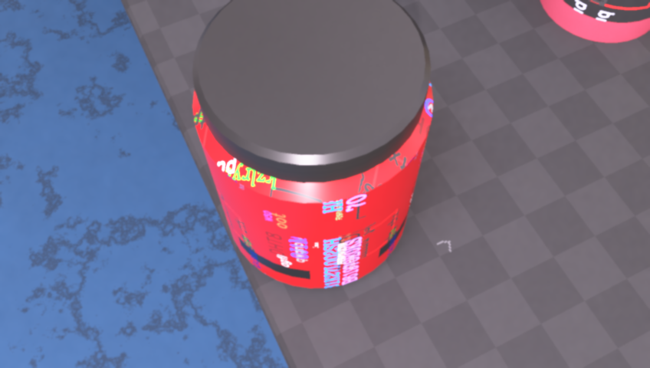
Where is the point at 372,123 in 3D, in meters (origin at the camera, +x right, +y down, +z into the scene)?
(0.014, -0.018, 0.187)

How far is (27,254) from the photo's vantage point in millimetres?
1063

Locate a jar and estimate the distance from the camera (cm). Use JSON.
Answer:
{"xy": [313, 130], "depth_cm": 18.6}

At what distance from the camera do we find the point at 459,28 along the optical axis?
341mm

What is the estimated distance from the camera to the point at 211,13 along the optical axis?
347 millimetres

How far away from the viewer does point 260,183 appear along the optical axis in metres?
0.198

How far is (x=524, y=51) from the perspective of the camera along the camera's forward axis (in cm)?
33.4

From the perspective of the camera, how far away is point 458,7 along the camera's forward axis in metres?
0.348

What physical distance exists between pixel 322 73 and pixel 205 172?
0.405 feet

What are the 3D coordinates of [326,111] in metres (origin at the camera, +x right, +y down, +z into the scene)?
(0.001, -0.021, 0.189)

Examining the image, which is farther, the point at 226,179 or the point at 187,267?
the point at 187,267

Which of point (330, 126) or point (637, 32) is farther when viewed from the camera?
point (637, 32)

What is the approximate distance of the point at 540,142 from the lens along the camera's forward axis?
308mm

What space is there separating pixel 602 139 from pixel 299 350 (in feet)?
0.575

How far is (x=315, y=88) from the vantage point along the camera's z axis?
0.193 meters

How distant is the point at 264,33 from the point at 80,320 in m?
0.923

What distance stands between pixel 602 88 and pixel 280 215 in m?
0.199

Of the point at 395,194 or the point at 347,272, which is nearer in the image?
the point at 395,194
